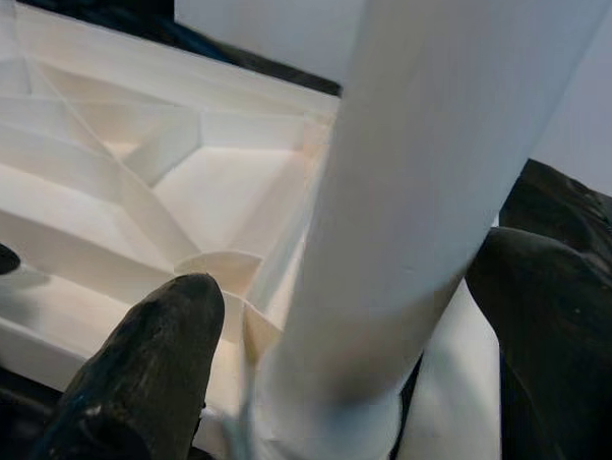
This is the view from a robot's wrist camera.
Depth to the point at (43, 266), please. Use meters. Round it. 0.17
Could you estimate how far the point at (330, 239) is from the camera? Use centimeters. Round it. 7
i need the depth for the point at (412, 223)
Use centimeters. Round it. 7
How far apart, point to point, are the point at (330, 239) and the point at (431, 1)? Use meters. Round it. 0.04
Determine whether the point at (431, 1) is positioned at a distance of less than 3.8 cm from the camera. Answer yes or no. No.
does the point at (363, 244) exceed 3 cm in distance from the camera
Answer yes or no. Yes.
